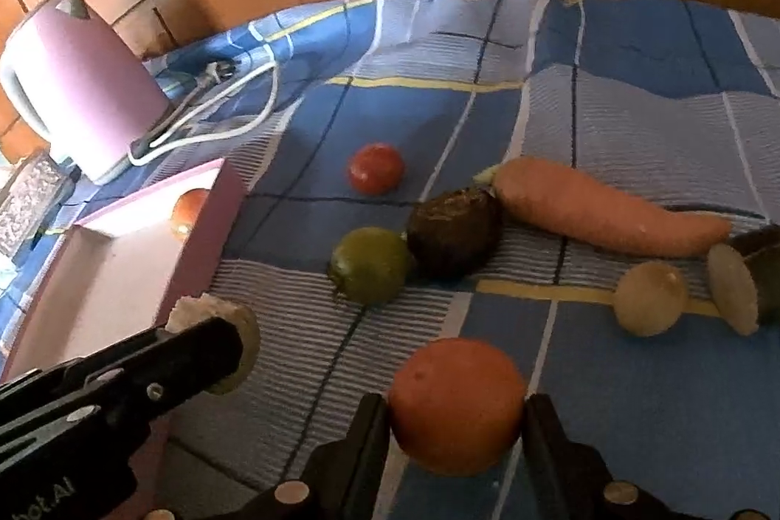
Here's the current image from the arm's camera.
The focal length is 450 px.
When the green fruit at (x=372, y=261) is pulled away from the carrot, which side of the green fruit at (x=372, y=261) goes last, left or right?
Right
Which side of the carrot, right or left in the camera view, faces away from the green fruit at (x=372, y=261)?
Right
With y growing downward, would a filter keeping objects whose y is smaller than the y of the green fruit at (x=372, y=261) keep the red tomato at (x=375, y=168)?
Yes
